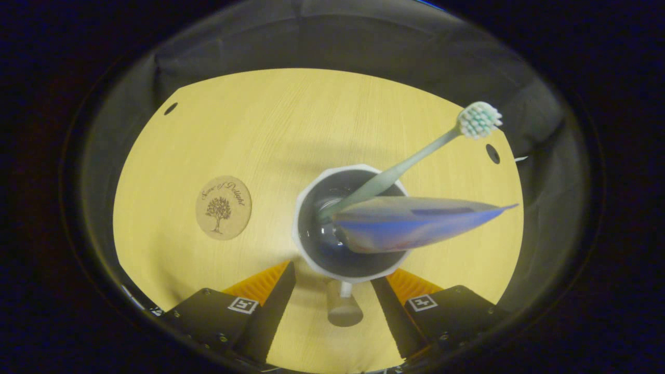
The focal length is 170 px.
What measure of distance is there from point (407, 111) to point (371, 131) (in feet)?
0.325

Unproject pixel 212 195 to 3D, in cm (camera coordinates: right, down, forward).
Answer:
(-16.6, 0.6, 18.5)

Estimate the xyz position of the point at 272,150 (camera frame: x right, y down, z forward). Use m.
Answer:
(-0.082, -0.062, 0.208)

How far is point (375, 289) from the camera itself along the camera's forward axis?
12.0cm

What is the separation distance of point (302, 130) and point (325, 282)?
22.6 cm

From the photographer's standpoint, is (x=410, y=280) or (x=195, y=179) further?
(x=195, y=179)

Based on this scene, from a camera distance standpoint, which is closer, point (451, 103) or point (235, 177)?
point (235, 177)

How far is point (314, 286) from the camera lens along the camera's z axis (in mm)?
160

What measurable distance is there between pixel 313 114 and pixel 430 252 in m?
0.279

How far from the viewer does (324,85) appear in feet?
0.838

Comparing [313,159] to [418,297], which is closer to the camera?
[418,297]

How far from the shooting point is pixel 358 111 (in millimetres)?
234

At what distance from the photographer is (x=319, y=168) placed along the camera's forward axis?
20.1 centimetres

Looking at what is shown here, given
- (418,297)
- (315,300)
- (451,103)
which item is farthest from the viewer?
(451,103)

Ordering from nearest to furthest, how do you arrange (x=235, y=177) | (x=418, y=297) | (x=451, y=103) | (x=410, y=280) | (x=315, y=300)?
1. (x=418, y=297)
2. (x=410, y=280)
3. (x=315, y=300)
4. (x=235, y=177)
5. (x=451, y=103)

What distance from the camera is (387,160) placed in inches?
8.23

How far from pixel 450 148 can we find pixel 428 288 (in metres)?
0.255

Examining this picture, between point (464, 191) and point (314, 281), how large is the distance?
26.1 cm

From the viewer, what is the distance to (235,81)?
0.266 meters

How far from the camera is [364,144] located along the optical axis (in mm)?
215

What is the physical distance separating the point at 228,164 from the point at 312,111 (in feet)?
0.505

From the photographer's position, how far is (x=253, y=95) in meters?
0.244

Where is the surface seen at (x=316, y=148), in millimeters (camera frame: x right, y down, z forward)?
(-23, -64, 210)
